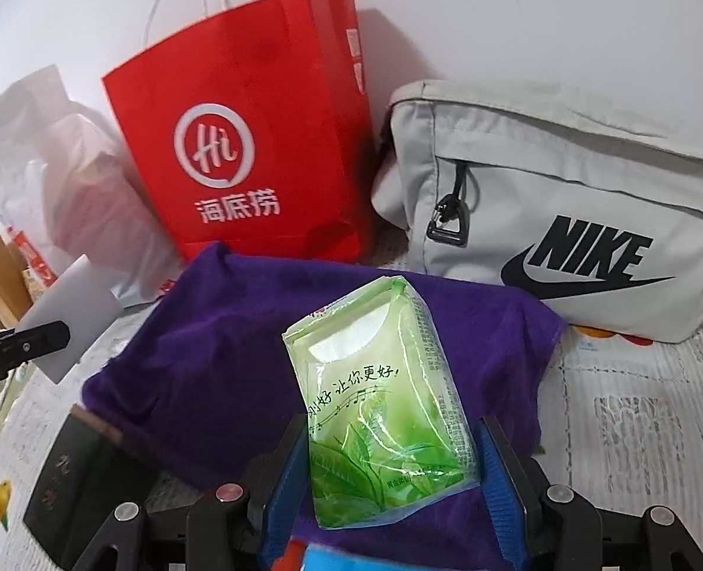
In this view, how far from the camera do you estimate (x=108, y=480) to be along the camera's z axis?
0.185m

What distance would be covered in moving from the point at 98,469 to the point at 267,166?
10.72 inches

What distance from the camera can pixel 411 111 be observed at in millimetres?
254

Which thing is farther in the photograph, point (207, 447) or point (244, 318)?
point (244, 318)

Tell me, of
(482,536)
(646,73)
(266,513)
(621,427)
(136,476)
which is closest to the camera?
(266,513)

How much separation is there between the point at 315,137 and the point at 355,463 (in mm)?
251

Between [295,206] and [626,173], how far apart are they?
276mm

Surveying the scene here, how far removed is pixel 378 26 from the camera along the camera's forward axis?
0.989 ft

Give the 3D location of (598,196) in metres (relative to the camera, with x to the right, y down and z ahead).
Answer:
(0.171, -0.069, 0.208)

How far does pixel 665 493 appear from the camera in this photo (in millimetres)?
141

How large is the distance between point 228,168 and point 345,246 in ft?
0.443

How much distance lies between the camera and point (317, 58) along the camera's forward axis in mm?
234

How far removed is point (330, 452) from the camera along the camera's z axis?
0.332ft

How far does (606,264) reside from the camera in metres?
0.217

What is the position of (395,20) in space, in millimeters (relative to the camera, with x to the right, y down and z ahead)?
(34, -272, 293)

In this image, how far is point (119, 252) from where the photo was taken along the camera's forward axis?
361mm

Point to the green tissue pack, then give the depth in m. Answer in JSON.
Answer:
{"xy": [382, 402], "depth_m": 0.104}

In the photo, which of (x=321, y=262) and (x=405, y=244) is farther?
(x=405, y=244)
